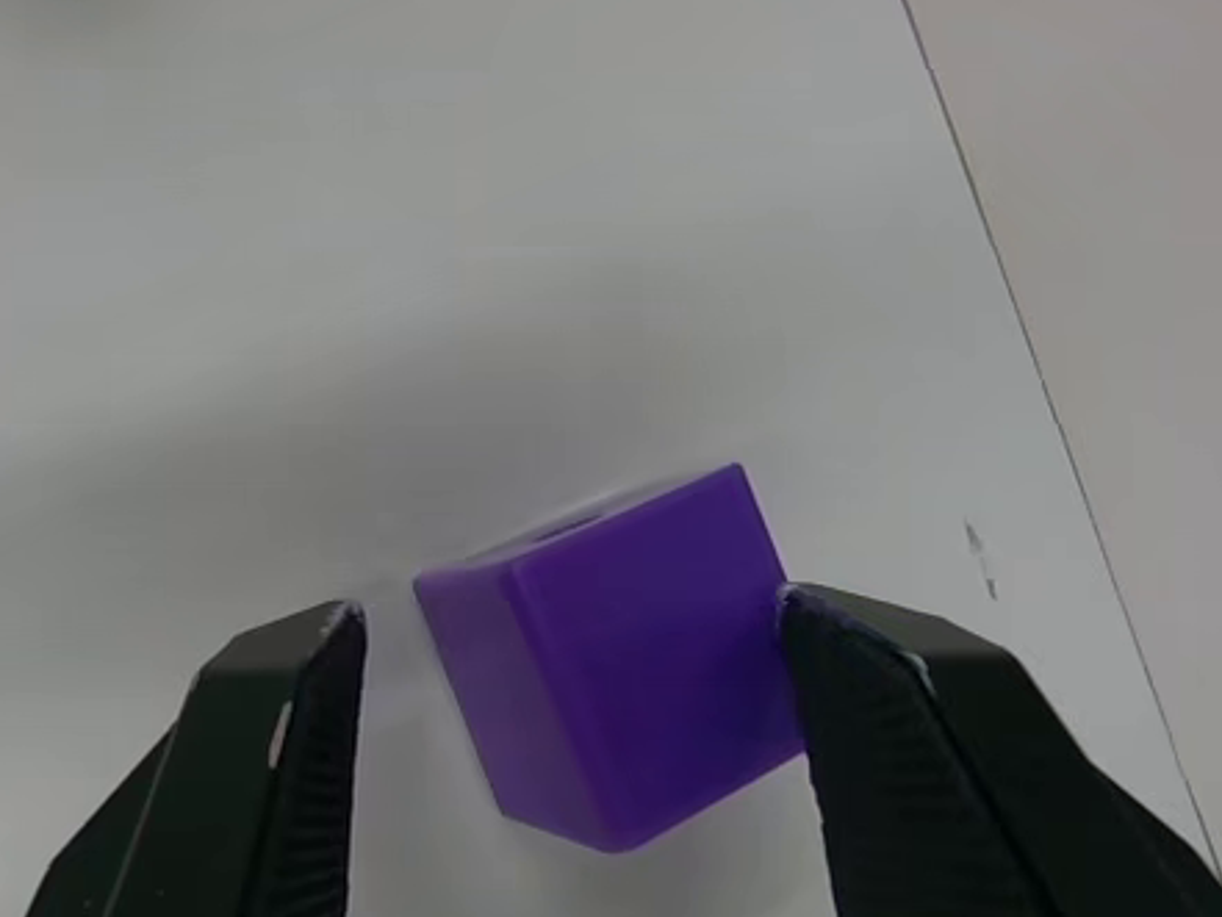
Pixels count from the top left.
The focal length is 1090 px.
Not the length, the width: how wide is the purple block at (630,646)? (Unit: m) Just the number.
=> 0.035
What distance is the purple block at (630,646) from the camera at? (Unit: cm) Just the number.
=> 10.0
